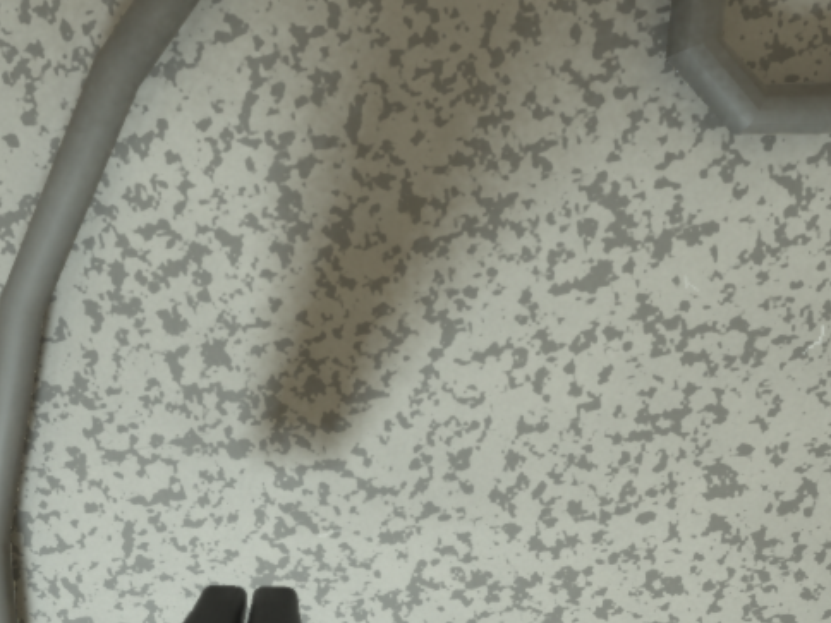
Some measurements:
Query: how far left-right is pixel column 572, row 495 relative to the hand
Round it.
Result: From here, 5 centimeters to the right.
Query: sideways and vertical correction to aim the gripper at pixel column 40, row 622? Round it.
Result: Needs 4 centimeters to the left and 2 centimeters down to point at pixel column 40, row 622.
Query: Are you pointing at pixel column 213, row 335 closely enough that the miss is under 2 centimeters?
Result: no
